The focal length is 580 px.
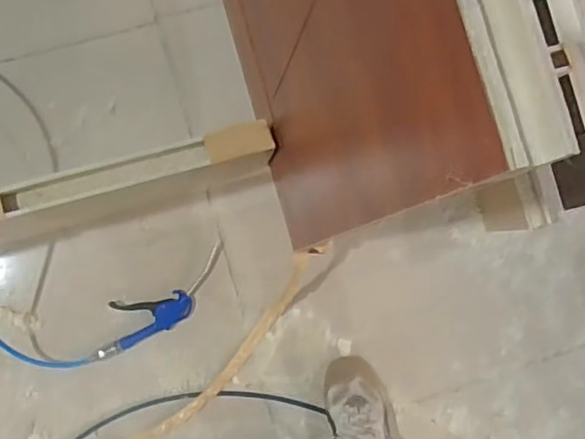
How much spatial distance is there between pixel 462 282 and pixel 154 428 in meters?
0.637

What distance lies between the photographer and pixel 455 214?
1.130 meters

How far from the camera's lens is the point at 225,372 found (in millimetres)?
1069

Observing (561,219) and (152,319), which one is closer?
(152,319)

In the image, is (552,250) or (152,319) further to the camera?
(552,250)

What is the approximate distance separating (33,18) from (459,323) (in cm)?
97.3

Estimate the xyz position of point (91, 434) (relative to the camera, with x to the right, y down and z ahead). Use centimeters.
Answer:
(-35.8, 38.2, 103.7)

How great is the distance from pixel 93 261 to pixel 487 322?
0.760 m

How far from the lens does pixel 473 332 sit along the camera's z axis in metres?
1.138

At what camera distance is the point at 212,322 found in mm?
1064

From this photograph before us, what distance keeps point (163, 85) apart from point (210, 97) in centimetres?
9.3

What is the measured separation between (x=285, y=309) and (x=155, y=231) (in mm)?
277

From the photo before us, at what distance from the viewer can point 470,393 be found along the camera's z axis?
1129 millimetres

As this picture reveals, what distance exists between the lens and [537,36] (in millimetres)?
295

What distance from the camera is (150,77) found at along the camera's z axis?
1.067 m

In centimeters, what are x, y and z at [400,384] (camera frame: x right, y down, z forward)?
(20.6, 31.3, 110.8)

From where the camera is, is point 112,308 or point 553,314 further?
point 553,314

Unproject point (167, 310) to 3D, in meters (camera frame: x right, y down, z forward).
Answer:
(-0.225, 0.163, 1.050)

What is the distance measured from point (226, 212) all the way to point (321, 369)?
0.339 m

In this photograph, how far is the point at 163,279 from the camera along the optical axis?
1.076 m

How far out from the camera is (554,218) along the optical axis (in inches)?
45.59
